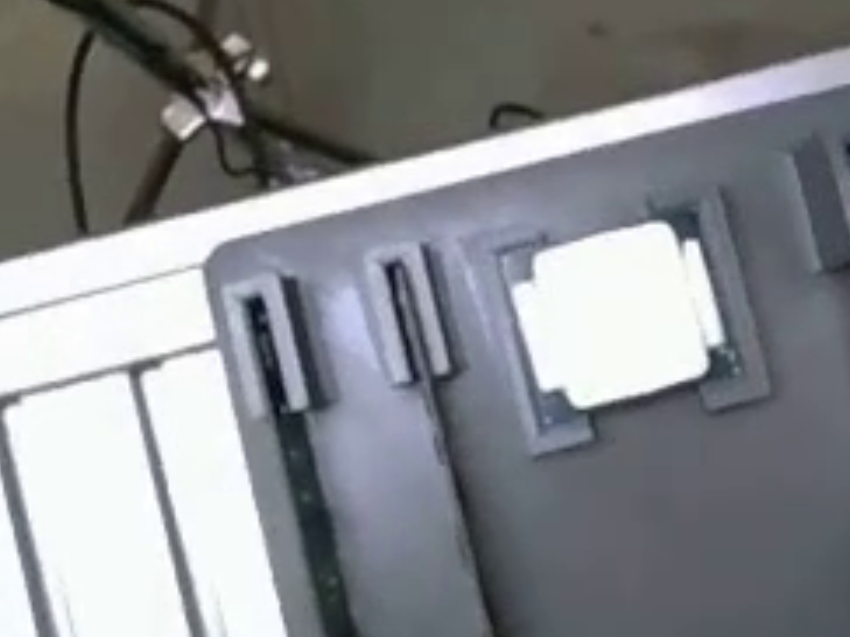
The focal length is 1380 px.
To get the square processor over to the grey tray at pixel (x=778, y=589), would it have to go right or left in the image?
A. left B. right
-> B
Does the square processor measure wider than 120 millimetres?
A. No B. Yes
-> A
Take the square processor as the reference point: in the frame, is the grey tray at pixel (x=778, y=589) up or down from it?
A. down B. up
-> A
